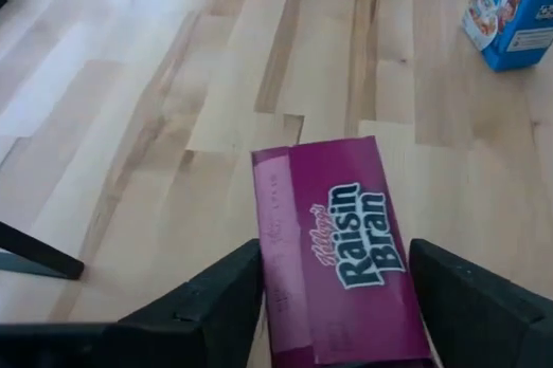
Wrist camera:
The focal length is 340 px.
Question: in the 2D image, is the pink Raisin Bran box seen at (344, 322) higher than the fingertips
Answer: No.

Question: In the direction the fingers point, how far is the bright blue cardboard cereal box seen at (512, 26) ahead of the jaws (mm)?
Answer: The bright blue cardboard cereal box seen at (512, 26) is 193 mm ahead.

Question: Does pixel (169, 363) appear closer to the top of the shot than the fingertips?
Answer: No.

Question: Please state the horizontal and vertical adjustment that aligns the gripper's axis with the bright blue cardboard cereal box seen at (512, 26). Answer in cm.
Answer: The sideways and vertical offset from the gripper's axis to the bright blue cardboard cereal box seen at (512, 26) is 14.7 cm to the right and 8.7 cm up.

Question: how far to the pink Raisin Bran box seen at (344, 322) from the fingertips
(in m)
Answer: Approximately 0.032 m.

